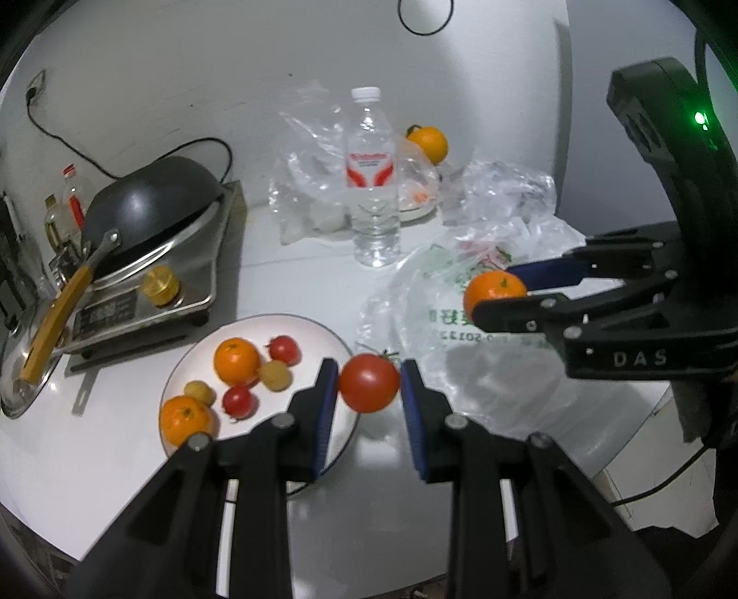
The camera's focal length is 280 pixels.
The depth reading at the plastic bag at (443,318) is 29 cm.
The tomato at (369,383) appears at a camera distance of 12 cm.
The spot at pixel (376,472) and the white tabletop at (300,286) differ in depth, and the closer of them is the spot at pixel (376,472).
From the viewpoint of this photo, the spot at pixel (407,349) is 22 cm away.
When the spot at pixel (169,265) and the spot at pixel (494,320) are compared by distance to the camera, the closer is the spot at pixel (494,320).
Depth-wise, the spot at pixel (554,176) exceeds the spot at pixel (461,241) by 46 cm.
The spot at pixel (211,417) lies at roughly 19 cm from the camera.
